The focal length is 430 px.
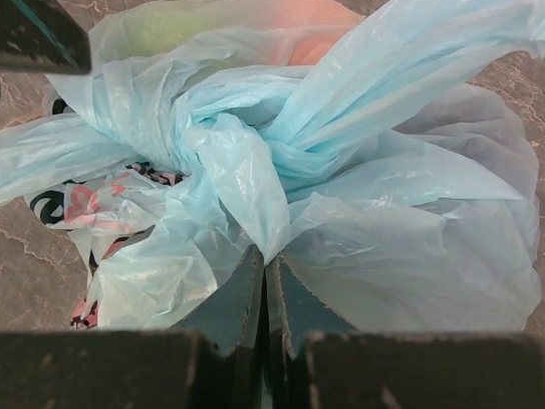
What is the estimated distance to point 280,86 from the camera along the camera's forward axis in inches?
6.20

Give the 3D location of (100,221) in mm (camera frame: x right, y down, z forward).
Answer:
(-68, 7, 171)

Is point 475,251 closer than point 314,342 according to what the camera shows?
No

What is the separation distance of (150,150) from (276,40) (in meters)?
0.073

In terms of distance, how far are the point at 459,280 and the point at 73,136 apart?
167mm

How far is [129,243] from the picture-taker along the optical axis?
163 millimetres

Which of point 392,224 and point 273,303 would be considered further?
point 392,224

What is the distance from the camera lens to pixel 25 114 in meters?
0.313

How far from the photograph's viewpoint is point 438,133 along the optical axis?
185 millimetres

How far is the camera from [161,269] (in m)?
0.148

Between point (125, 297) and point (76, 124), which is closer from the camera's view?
point (125, 297)

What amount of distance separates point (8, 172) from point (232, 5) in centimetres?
13.2

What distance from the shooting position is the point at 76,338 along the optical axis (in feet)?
0.111

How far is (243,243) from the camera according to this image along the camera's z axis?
150mm

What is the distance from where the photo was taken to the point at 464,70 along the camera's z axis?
133 millimetres

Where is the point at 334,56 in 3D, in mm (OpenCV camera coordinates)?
(20, -47, 138)

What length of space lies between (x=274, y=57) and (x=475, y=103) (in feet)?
0.307

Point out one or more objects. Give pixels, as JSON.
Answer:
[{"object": "knotted tie handles", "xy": [248, 152]}]
